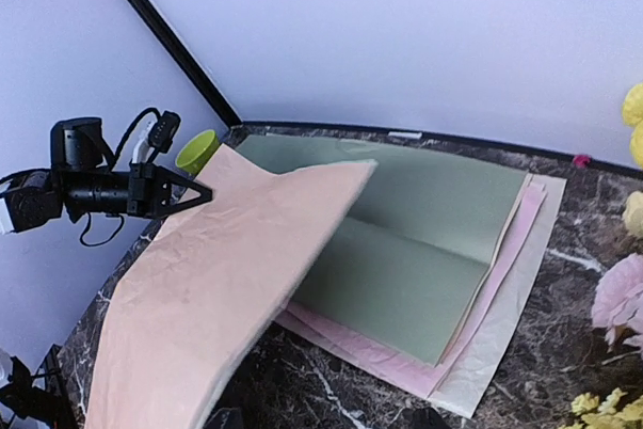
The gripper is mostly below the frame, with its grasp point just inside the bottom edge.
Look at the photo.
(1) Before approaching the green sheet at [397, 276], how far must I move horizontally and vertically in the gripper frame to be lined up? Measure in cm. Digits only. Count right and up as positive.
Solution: [7.3, -10.8]
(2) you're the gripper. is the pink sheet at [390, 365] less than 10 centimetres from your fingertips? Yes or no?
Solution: No
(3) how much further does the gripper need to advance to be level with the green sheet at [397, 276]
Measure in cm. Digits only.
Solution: 26.0
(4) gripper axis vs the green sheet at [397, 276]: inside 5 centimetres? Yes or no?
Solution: No
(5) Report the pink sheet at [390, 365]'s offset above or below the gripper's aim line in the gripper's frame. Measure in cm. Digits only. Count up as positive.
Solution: -15.8
